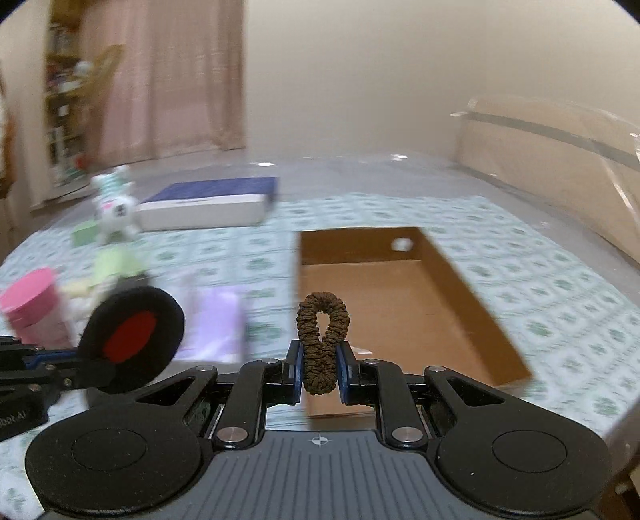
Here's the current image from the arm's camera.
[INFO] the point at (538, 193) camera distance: 1.031 m
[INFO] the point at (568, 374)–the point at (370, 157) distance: 1.395 m
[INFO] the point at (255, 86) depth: 1.236 m
